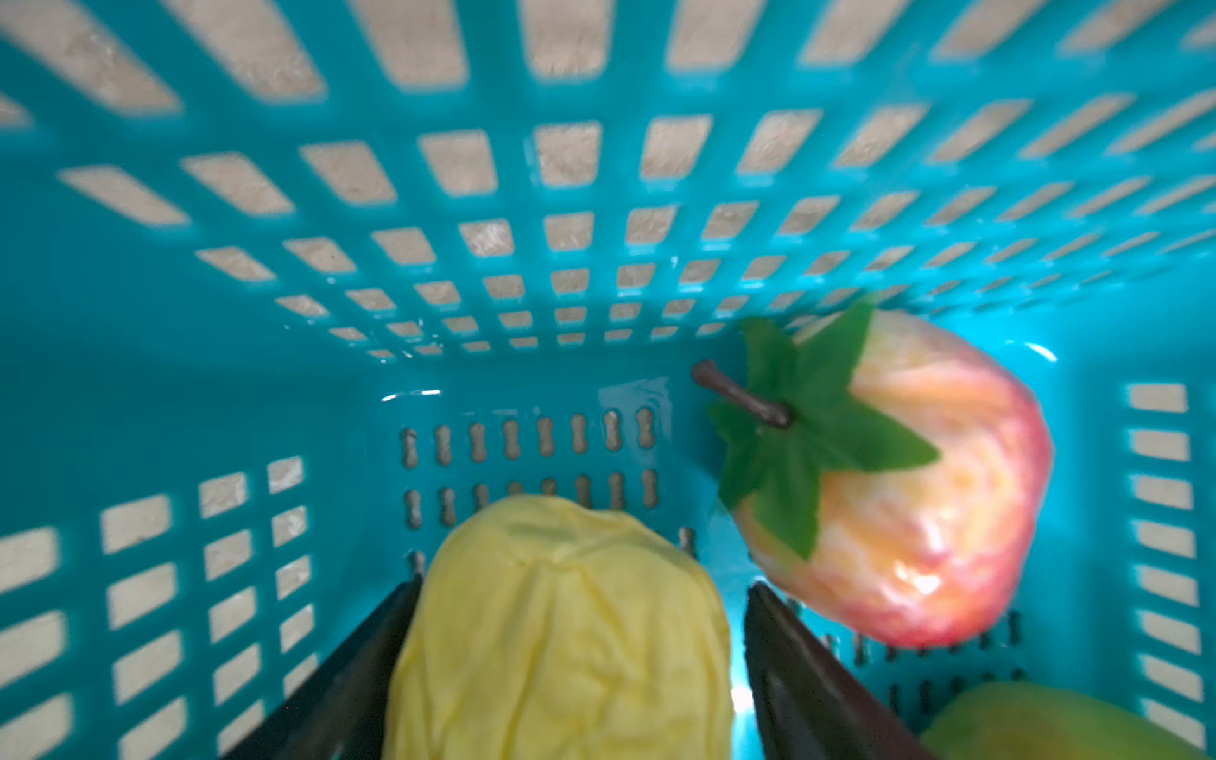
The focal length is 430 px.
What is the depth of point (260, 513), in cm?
8.5
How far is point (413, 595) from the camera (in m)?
0.083
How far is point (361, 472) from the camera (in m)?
0.108
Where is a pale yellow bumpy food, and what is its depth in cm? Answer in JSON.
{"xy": [567, 650], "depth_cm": 6.5}
